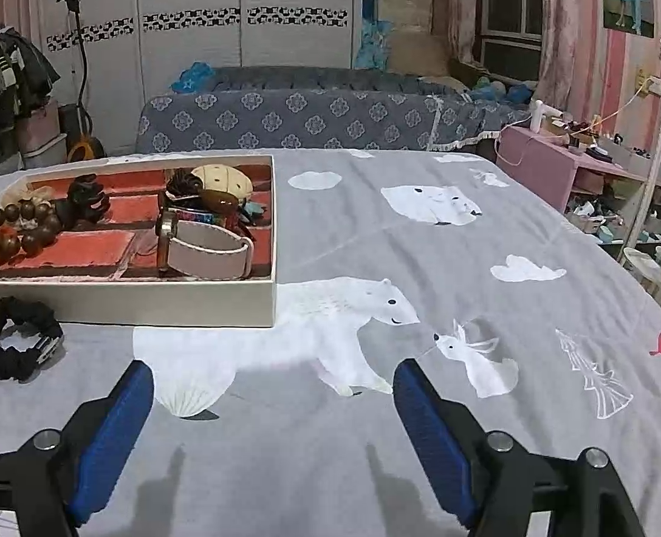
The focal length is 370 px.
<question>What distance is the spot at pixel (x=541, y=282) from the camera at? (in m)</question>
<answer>It's 0.28 m away.</answer>
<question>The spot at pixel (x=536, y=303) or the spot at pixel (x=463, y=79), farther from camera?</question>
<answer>Probably the spot at pixel (x=463, y=79).</answer>
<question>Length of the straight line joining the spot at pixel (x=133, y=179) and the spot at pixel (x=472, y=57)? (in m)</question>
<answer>roughly 3.46 m</answer>
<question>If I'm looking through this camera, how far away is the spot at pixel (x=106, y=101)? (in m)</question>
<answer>Estimated at 2.75 m.</answer>
